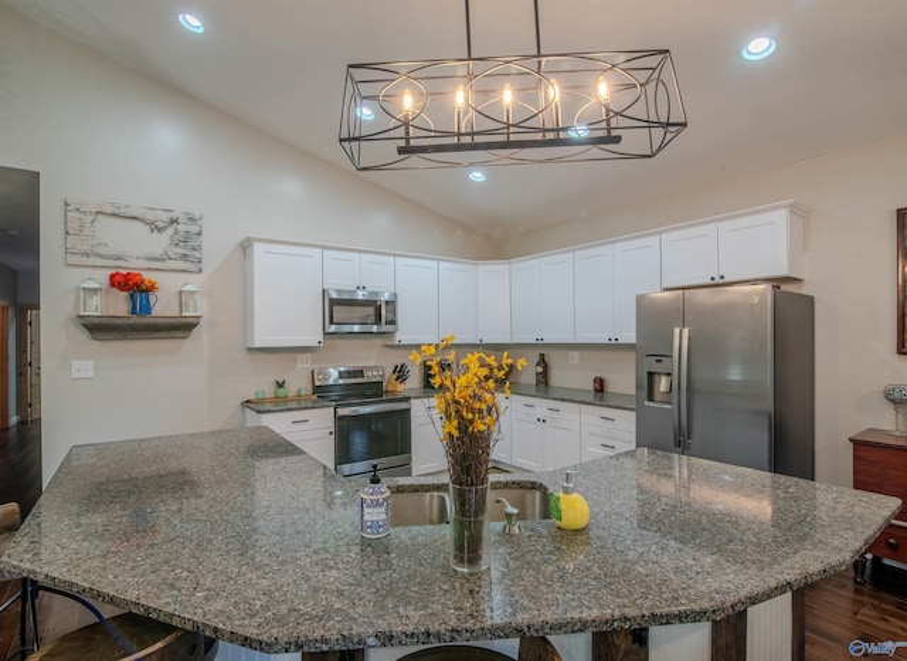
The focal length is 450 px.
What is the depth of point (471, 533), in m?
1.106
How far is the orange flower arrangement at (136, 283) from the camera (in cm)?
342.8
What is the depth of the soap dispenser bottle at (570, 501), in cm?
134.7
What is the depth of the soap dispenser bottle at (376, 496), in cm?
127.7
